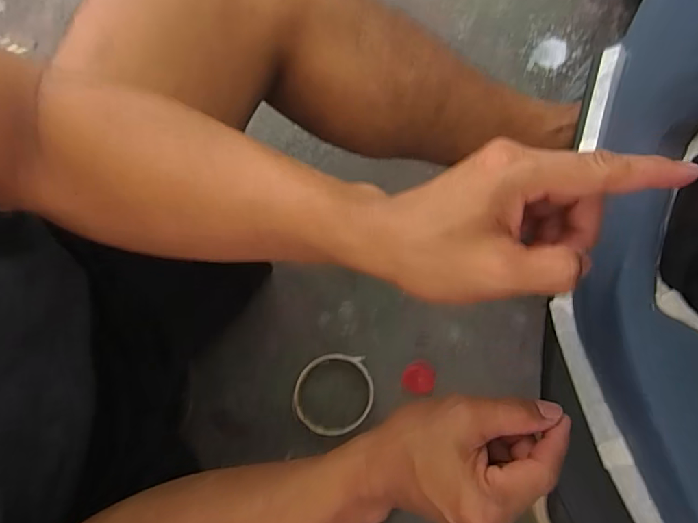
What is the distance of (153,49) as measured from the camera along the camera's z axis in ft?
1.160

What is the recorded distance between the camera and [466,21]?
61.6 centimetres

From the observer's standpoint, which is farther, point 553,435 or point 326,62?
point 326,62

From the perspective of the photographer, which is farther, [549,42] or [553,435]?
[549,42]

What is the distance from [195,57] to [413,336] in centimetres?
33.9

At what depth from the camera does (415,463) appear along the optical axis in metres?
0.285

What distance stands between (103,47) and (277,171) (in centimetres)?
18.4

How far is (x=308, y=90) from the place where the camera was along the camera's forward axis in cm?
39.9

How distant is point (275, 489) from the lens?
312mm

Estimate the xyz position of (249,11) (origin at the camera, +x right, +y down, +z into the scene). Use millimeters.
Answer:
(-70, -178, 353)

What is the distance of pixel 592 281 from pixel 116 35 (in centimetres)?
35.8

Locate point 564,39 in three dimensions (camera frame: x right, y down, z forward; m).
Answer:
(0.273, -0.280, 0.591)

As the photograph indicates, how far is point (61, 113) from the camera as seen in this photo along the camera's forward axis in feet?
0.853

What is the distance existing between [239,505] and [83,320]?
0.172 metres

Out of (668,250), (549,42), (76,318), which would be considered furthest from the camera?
(549,42)

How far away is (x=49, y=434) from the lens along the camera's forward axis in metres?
0.325

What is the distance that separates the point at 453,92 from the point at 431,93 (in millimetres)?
19

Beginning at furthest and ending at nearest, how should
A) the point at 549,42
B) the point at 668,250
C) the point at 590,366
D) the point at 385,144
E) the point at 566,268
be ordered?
the point at 549,42, the point at 385,144, the point at 590,366, the point at 668,250, the point at 566,268

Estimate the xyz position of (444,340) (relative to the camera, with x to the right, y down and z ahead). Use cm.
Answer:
(10.5, 8.7, 52.5)

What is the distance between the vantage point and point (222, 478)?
1.080 ft

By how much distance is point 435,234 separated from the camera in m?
0.233

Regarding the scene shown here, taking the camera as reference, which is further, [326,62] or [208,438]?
[208,438]

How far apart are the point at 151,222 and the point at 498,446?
0.823 feet
